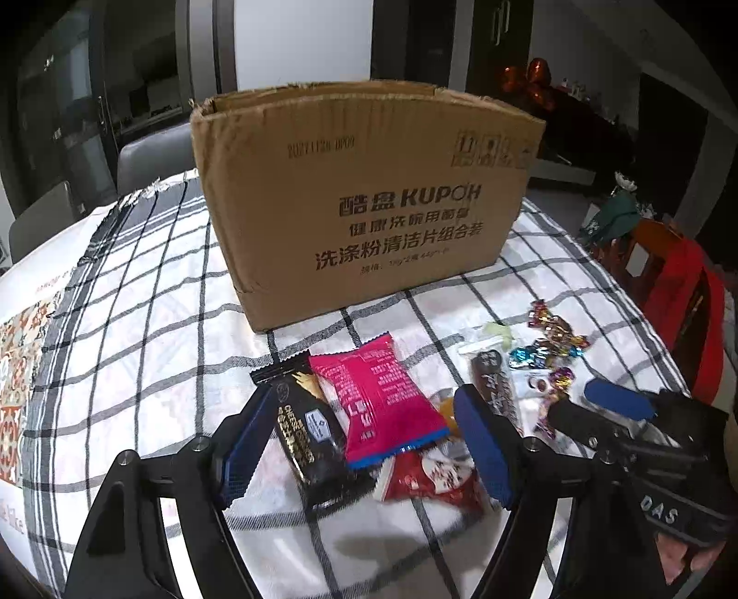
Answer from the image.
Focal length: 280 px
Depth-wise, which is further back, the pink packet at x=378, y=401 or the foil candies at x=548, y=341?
The foil candies.
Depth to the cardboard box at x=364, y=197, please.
5.8 in.
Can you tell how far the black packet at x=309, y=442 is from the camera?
5.6 in.
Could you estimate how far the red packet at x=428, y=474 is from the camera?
4.9 in.
